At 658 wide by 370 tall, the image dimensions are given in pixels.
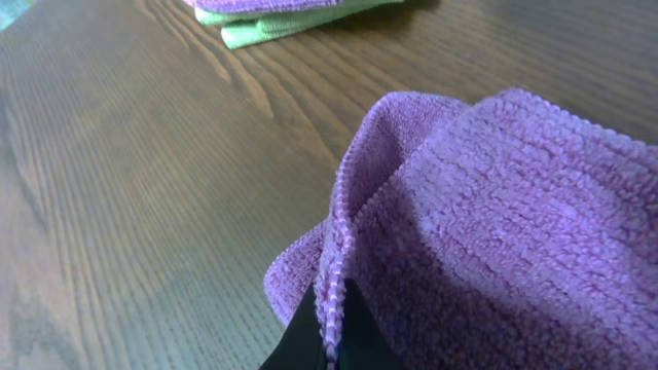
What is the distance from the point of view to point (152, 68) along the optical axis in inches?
11.86

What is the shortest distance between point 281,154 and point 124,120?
0.163 meters

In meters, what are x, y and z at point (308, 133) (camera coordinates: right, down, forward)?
(-0.011, -0.032, 0.210)

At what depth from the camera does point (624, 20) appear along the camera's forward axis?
6.92 inches

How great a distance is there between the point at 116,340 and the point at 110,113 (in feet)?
0.646

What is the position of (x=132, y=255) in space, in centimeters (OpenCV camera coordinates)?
(-12.5, 4.6, 21.4)

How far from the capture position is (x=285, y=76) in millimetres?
239

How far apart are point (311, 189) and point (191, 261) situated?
8.3 centimetres

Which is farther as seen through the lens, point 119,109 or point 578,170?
point 119,109

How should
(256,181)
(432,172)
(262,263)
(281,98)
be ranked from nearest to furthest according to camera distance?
(432,172)
(262,263)
(256,181)
(281,98)

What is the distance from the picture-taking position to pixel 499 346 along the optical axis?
120 millimetres

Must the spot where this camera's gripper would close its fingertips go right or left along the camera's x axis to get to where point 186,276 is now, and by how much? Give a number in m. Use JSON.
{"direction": "left", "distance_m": 0.081}

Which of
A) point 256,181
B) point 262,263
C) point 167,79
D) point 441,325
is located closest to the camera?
point 441,325

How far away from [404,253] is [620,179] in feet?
0.283

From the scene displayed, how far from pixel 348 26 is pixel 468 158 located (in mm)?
148

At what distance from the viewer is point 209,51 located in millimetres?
283

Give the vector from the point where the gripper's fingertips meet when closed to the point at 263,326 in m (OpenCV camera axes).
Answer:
(-0.031, 0.036, 0.071)

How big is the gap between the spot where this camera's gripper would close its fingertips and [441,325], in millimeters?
59

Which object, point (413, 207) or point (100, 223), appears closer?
point (413, 207)

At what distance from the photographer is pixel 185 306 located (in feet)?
0.606

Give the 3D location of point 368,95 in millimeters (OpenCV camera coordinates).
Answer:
(27, -55, 208)

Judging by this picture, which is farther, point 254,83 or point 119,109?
point 119,109

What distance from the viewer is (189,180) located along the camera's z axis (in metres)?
0.225

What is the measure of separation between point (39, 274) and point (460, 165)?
0.286 m

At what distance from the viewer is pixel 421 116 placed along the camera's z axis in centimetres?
16.2

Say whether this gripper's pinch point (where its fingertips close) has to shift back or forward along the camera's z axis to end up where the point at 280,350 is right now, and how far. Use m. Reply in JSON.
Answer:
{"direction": "back", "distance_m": 0.033}

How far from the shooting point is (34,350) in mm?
207
